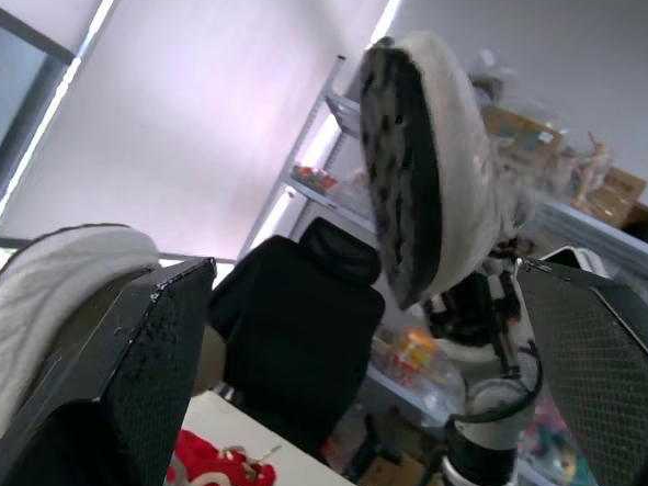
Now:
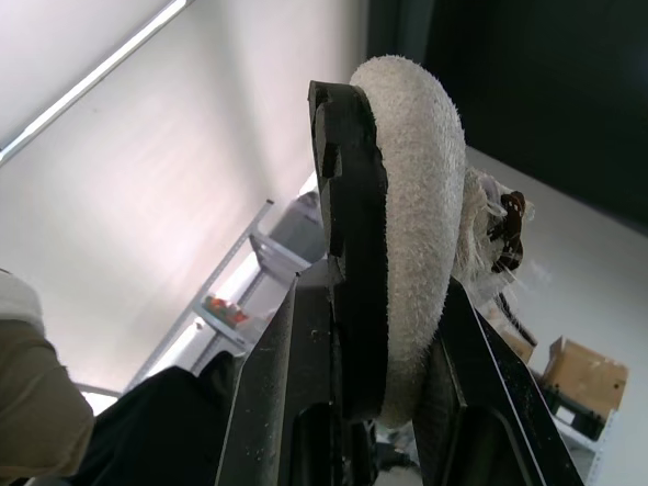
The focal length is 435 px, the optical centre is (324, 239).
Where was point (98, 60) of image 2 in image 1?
out of view
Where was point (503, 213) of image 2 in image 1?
on the gripper
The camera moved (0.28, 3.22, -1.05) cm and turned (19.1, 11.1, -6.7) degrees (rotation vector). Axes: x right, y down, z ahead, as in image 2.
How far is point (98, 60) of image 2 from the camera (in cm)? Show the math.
Match in image 1: out of view, so can't triangulate
Estimated depth ≈ 106.8 cm
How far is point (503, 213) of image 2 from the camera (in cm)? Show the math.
Match in image 1: it moves with the camera, so can't triangulate
Estimated depth ≈ 12.4 cm
